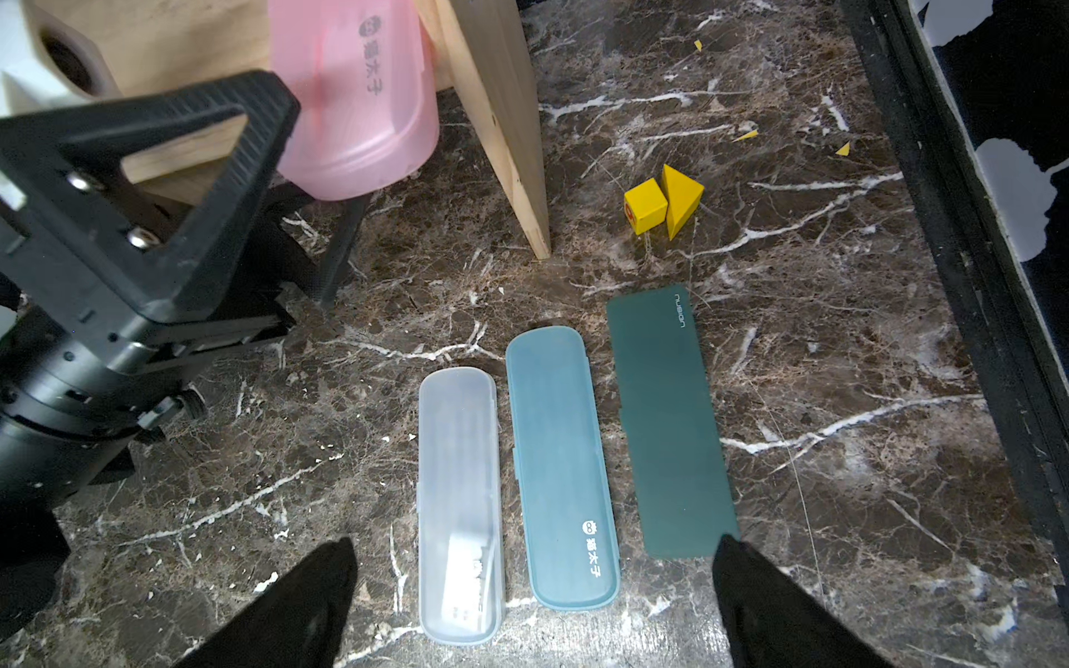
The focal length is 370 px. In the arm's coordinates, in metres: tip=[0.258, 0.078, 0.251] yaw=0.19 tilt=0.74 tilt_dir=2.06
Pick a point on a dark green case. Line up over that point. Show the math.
Dark green case: pixel (666, 413)
Where the gripper would land: (602, 475)
Offset right in the image ≈ 0.053 m
Offset up in the image ≈ 0.047 m
Image right, in the arm's axes = (cos(yaw), sin(yaw)) = (cos(0.19), sin(0.19)) = (0.982, 0.189)
Image up, in the arm's axes = (-sin(yaw), cos(yaw)) = (-0.189, 0.982)
Move = offset right × image right + offset up × image up = 0.053 × (0.982, 0.189) + 0.047 × (-0.189, 0.982) = (0.043, 0.056) m
Target = tip + move = (0.258, 0.078) + (0.043, 0.056) = (0.301, 0.134) m
Length of the move = √(0.043² + 0.056²) = 0.071 m
Already lined up (within 0.02 m)? 0.071 ≥ 0.02, so no
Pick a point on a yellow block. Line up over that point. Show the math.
Yellow block: pixel (643, 200)
Where the gripper would land: (602, 475)
Offset right in the image ≈ 0.047 m
Offset up in the image ≈ 0.221 m
Image right, in the arm's axes = (cos(yaw), sin(yaw)) = (cos(0.19), sin(0.19)) = (0.982, 0.189)
Image up, in the arm's axes = (-sin(yaw), cos(yaw)) = (-0.189, 0.982)
Move = offset right × image right + offset up × image up = 0.047 × (0.982, 0.189) + 0.221 × (-0.189, 0.982) = (0.004, 0.226) m
Target = tip + move = (0.258, 0.078) + (0.004, 0.226) = (0.262, 0.304) m
Length of the move = √(0.004² + 0.226²) = 0.226 m
Already lined up (within 0.02 m)? 0.226 ≥ 0.02, so no
